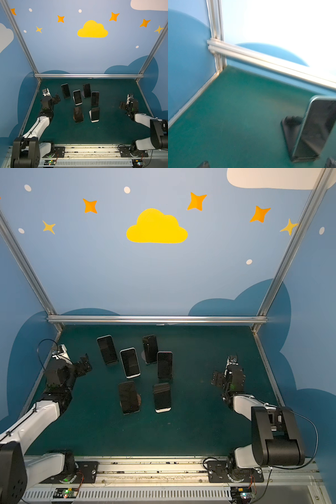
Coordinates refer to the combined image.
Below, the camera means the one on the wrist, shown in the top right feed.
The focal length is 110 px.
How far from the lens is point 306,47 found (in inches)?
15.05

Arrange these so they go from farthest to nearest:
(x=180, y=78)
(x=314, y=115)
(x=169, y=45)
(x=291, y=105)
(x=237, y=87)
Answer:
1. (x=237, y=87)
2. (x=291, y=105)
3. (x=180, y=78)
4. (x=169, y=45)
5. (x=314, y=115)

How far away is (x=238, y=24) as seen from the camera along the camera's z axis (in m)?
0.427

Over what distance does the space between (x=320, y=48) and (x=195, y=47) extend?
0.396 metres

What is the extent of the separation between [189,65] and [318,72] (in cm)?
43.1

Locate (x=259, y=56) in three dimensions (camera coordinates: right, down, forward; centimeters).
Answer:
(2.8, -8.7, 41.5)

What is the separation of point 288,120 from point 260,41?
27.4cm

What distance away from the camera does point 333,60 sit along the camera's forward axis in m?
0.367

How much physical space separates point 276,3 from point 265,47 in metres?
0.123

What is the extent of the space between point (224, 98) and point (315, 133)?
0.908ft

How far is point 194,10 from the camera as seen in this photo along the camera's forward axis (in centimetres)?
35.9

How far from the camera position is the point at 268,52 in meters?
0.436

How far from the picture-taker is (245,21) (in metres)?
0.414

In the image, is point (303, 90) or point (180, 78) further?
point (303, 90)

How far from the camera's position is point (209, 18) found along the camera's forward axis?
40.8cm

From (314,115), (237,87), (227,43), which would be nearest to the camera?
(314,115)

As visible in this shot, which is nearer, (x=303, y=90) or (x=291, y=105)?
(x=291, y=105)

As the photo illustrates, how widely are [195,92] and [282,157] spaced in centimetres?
33.2

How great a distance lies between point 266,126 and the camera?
1.020ft

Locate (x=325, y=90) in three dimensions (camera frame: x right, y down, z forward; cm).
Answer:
(29.1, 2.6, 41.9)

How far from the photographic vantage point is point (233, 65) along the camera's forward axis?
506 millimetres

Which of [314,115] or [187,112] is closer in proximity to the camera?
[314,115]

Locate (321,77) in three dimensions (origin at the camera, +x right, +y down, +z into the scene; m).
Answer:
(0.242, -0.021, 0.372)
